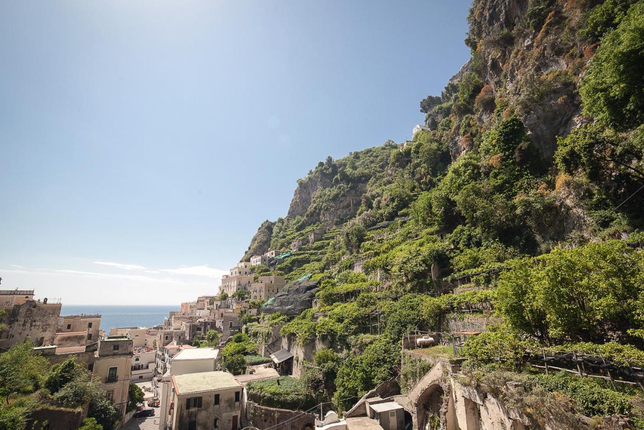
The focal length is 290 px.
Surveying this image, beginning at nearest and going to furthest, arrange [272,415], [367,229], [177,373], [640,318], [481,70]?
[640,318] → [272,415] → [177,373] → [481,70] → [367,229]

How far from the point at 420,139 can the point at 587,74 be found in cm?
4093

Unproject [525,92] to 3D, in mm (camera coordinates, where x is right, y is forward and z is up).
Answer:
(19695, 28300, 11869)

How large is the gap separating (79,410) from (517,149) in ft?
151

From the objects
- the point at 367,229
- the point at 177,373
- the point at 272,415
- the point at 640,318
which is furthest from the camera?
the point at 367,229

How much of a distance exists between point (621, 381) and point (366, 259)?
33666mm

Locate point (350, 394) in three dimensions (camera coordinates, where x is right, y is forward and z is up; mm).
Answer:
(2156, 22056, -13566)

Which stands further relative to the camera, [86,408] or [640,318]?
[86,408]

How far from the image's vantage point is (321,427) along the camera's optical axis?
61.2ft

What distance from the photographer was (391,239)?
44281 mm

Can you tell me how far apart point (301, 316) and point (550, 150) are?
107 feet

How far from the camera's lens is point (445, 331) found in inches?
815

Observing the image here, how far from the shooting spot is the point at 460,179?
3356cm

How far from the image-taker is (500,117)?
109 ft

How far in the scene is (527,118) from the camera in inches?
1134

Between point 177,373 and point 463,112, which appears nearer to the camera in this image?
point 177,373

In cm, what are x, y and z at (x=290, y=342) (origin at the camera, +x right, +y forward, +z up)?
(-368, 3481, -1518)

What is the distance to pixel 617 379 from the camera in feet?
30.9

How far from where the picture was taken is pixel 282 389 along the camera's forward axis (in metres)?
25.6

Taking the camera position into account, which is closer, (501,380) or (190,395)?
(501,380)

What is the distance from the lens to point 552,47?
92.3 feet

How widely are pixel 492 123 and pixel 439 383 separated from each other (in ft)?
105

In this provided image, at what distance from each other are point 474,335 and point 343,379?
473 inches
